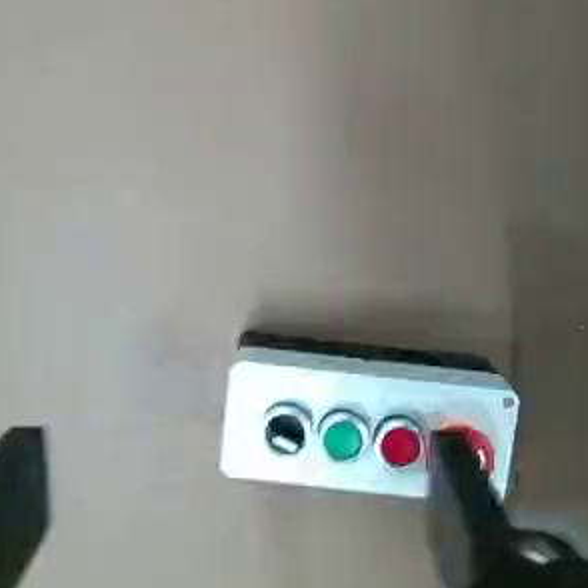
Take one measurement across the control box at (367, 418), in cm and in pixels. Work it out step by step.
Real size ≈ 17.3 cm
Edge pixels: (224, 403), (517, 434)
Size in pixels = √((517 − 224)² + (434 − 403)²) = 295 px
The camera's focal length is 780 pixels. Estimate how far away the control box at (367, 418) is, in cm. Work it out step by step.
Distance from the camera = focal length × real size ÷ size in pixels = 780 × 17.3 ÷ 295 = 45.7 cm
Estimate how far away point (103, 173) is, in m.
0.508
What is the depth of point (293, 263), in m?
0.513
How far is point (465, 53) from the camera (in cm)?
49.9
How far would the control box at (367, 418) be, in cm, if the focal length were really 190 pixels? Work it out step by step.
Distance from the camera = focal length × real size ÷ size in pixels = 190 × 17.3 ÷ 295 = 11.1 cm
